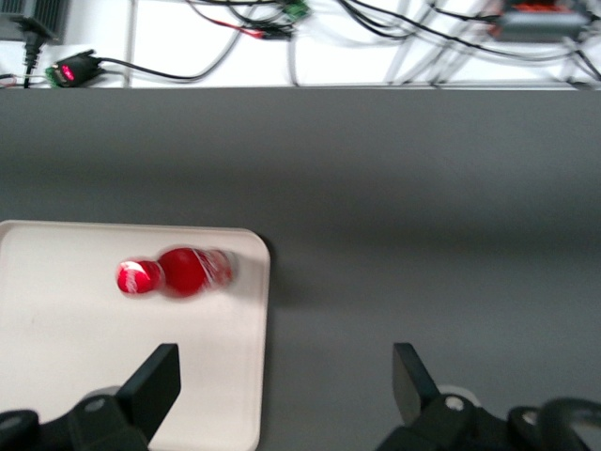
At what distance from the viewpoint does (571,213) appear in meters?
0.41

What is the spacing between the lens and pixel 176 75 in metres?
0.48

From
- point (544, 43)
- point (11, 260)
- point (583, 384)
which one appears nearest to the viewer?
point (583, 384)

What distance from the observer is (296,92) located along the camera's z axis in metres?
0.46

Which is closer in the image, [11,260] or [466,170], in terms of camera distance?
[466,170]

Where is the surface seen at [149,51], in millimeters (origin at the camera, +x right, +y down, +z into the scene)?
(-214, -241, 495)

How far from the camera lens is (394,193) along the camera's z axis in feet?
1.42

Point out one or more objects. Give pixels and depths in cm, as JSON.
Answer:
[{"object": "tray", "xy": [56, 357], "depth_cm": 45.6}, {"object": "bottle", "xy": [182, 272], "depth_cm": 31.6}]

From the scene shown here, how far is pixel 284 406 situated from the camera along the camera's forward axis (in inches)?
16.64

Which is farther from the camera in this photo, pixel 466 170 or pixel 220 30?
pixel 220 30

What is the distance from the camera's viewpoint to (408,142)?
438 millimetres

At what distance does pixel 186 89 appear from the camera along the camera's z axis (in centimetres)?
47.0

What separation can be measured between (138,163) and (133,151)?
18 mm

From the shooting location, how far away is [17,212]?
0.48 m

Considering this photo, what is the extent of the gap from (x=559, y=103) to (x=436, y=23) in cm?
17.9

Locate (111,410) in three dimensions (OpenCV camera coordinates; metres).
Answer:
(-0.054, 0.051, 0.099)

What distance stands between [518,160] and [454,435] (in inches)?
16.69

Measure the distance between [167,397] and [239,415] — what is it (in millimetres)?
339
